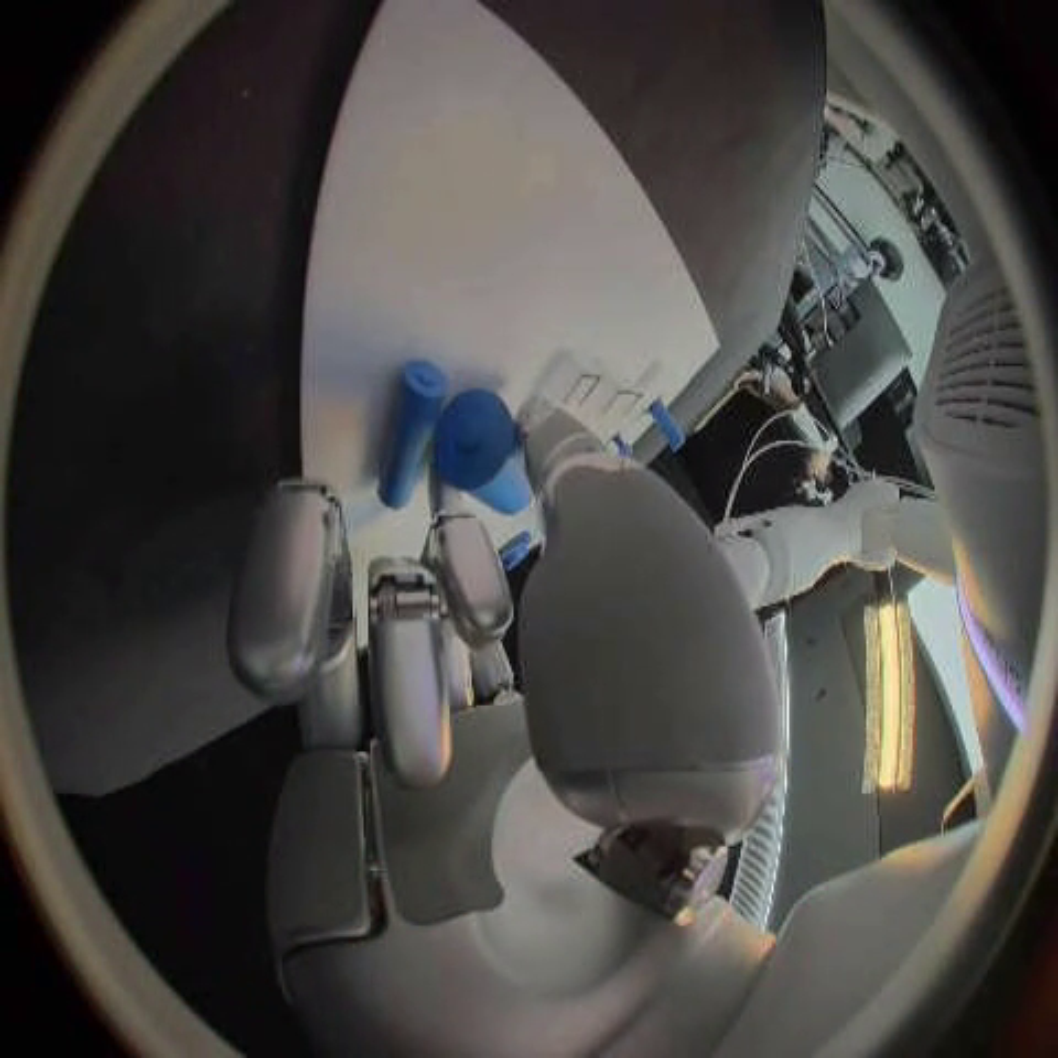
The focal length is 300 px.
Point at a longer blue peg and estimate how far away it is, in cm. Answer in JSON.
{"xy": [406, 430], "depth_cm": 8.6}
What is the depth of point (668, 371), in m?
0.240
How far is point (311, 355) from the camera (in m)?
0.060
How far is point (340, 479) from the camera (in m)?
0.101
